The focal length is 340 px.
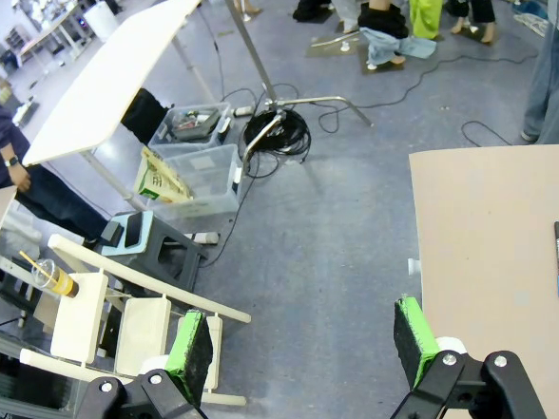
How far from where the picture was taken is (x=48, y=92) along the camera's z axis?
4034 millimetres

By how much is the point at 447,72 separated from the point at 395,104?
0.474m

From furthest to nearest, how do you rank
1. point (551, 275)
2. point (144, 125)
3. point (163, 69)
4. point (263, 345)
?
point (163, 69)
point (144, 125)
point (263, 345)
point (551, 275)

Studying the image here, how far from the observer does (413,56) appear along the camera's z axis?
2077 mm

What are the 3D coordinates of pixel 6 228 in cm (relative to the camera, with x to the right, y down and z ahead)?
(-192.9, 11.8, 188.2)

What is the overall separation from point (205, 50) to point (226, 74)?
2.117 ft

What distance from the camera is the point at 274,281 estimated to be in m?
1.563

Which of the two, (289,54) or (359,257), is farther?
(289,54)

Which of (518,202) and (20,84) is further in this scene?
(20,84)

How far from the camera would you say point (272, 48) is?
2645 mm

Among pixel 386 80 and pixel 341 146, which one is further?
pixel 386 80

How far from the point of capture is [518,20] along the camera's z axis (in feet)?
6.523

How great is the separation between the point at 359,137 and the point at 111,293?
4.831ft

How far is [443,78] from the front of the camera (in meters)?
1.894

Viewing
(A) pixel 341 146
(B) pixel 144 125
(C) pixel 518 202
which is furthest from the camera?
(B) pixel 144 125

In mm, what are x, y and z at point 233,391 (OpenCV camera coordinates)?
(-205, 796, 1354)

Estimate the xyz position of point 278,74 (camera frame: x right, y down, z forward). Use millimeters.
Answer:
(-13, -995, 2412)

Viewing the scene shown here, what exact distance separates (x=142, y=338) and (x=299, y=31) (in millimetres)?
2605

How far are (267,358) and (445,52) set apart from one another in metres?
2.192

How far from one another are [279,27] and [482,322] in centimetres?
303.0

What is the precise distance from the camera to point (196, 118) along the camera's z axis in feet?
7.209

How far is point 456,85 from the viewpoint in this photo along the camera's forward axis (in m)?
1.835

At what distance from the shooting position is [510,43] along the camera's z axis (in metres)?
1.898
